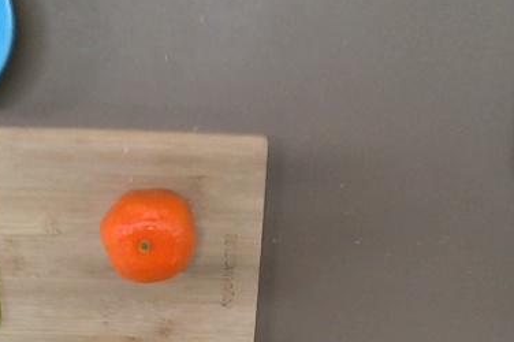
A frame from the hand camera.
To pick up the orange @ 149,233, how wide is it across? about 71 mm
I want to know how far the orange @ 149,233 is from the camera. about 392 mm
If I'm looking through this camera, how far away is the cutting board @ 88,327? about 477 mm
